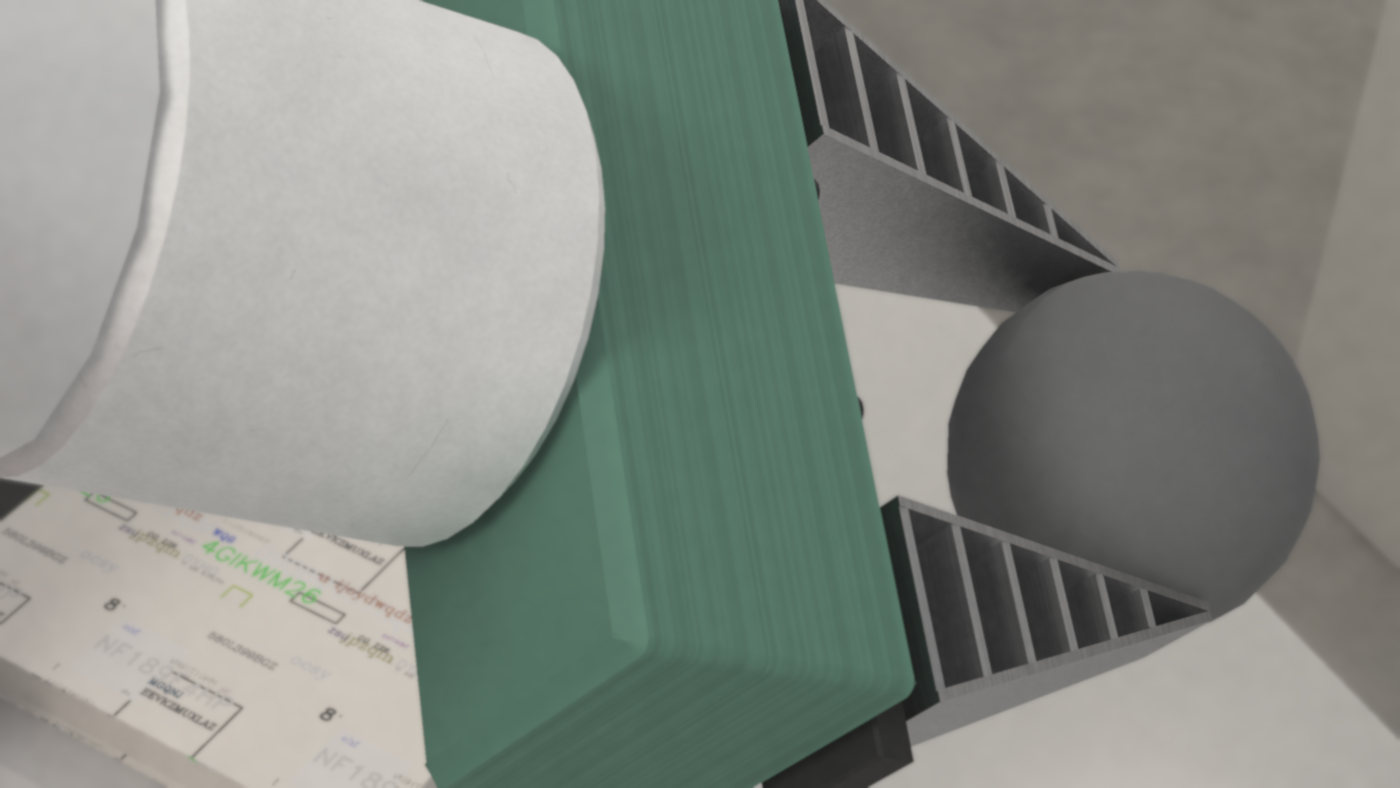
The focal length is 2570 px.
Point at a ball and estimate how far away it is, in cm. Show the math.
Position in the image: (1140, 434)
Edges: (977, 354), (1313, 500)
Size in the image = sqrt((1313 - 977)^2 + (500 - 354)^2) = 366 px
Physical size: about 5.4 cm
Distance = focal length * physical size / size in the image = 2570 * 5.4 / 366 = 37.9 cm
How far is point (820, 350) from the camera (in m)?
0.327
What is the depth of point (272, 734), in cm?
64.8
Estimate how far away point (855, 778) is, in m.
0.321
